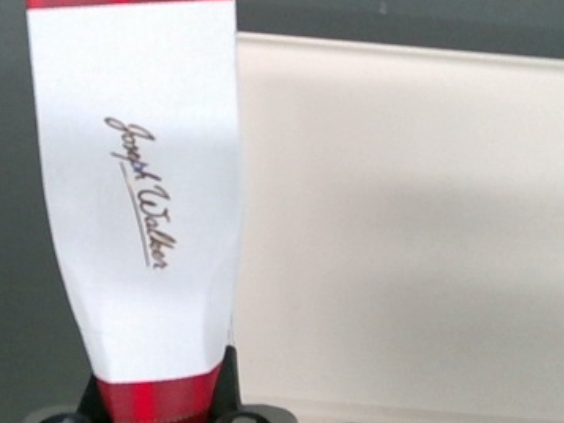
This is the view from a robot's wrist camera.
Distance from camera: which is greater, the box at (138, 168) or the pale tray at (458, 243)? Answer in a sentence.
The pale tray is farther.
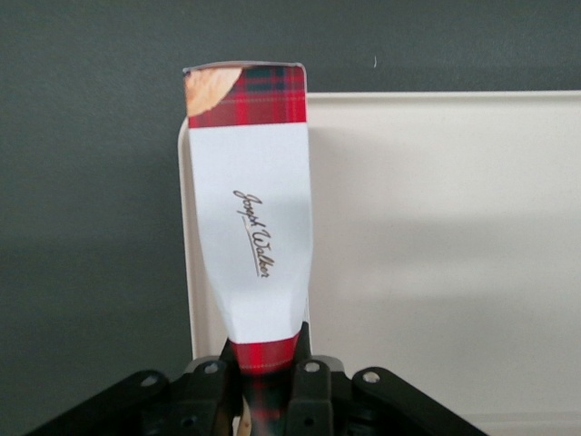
Distance from camera: which is greater, the spot at pixel (257, 53) or the spot at pixel (248, 336)? Answer in a sentence.
The spot at pixel (257, 53) is farther.
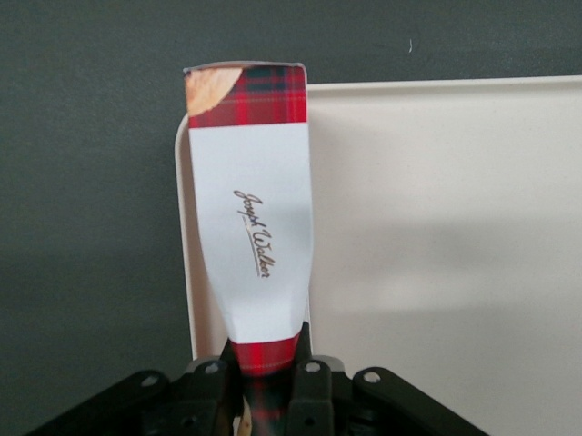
Distance from camera: which is greater, the box at (255, 227) or the spot at pixel (49, 132)? Answer in a sentence.
The spot at pixel (49, 132) is farther.
